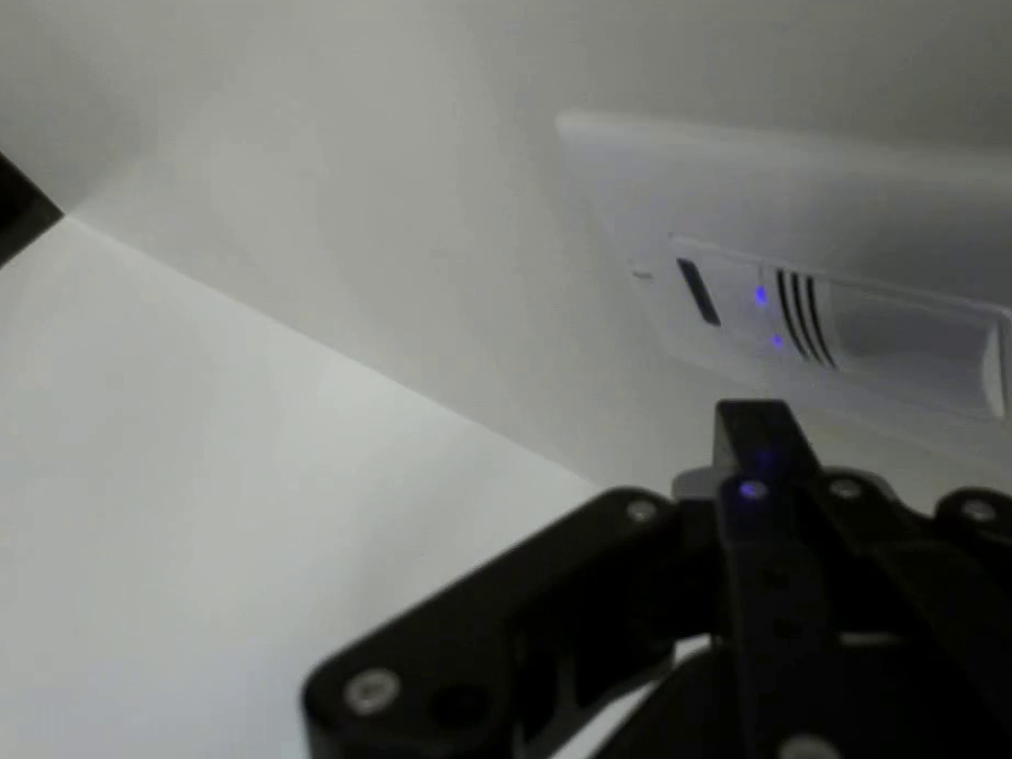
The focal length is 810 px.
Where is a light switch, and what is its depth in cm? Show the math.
Pixel: (917, 345)
Edges: (836, 339), (1002, 365)
Apparent size = sqrt((1002 - 836)^2 + (365 - 339)^2) = 168 px
Real size: about 2.9 cm
Depth = focal length * real size / apparent size = 810 * 2.9 / 168 = 14.0 cm
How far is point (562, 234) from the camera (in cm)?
19.9
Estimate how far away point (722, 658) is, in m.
0.09
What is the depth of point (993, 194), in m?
0.11
